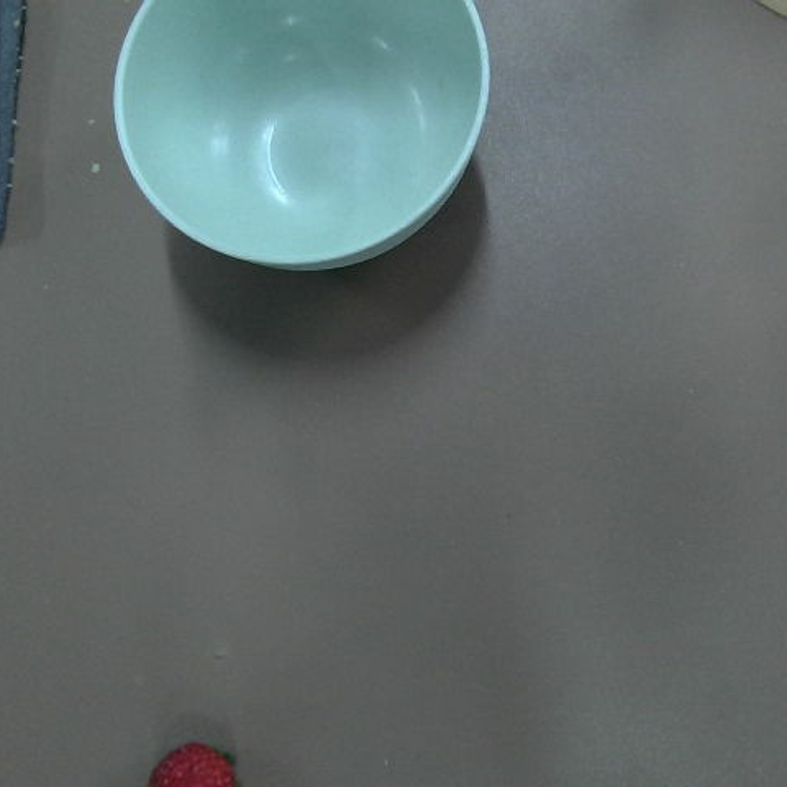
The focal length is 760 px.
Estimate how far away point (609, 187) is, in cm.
31.1
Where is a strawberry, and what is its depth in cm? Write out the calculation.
Position in the image: (195, 763)
Endpoints: (158, 764), (232, 764)
Span in the image = 232 - 158 = 74 px
Actual span ~ 2.6 cm
Depth = focal length * actual span / span in the image = 760 * 2.6 / 74 = 26.7 cm
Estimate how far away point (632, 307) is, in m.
0.30
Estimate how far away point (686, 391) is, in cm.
29.8
